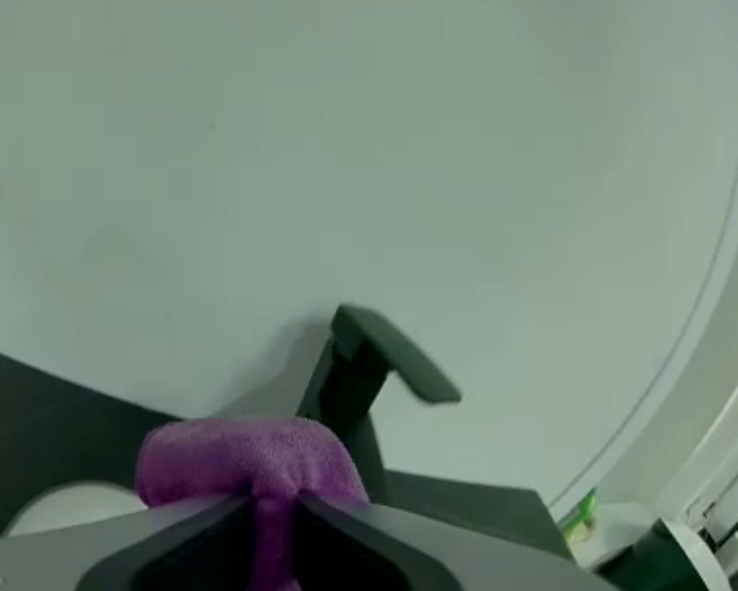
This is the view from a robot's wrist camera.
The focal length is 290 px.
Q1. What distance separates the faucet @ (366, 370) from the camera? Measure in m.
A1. Roughly 0.185 metres.

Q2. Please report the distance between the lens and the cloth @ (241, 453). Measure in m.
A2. Roughly 0.089 metres.

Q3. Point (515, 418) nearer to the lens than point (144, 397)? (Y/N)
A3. N

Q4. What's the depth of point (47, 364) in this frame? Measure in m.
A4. Close to 0.195 metres.

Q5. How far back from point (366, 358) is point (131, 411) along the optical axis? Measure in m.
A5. About 0.047 metres.

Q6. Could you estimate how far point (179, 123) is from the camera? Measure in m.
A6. It's about 0.183 metres away.

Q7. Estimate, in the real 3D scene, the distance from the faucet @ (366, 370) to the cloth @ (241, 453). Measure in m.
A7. About 0.106 metres apart.

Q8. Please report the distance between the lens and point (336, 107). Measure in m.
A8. It's 0.210 metres away.

